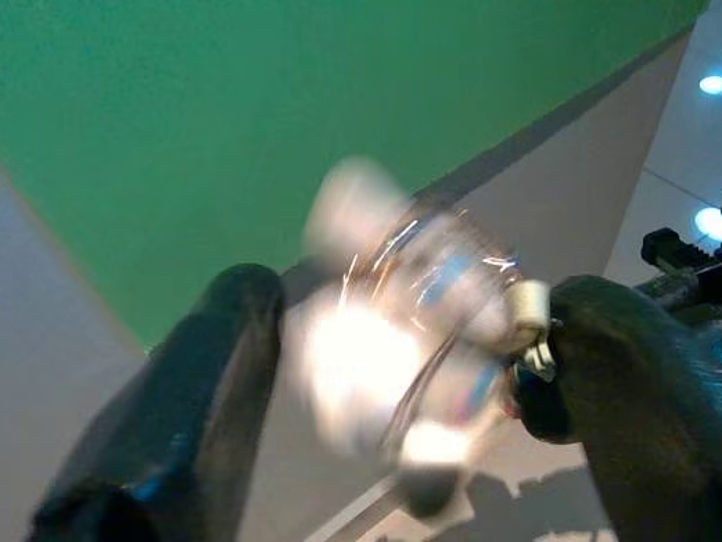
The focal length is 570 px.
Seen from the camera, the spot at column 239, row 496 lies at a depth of 0.08 metres.
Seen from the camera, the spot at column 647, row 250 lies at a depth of 0.16 metres.
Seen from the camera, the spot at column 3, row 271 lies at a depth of 0.28 metres.
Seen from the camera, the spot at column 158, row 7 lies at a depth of 0.24 metres.
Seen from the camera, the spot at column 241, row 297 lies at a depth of 0.09 metres.
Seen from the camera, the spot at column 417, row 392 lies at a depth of 0.10 metres.
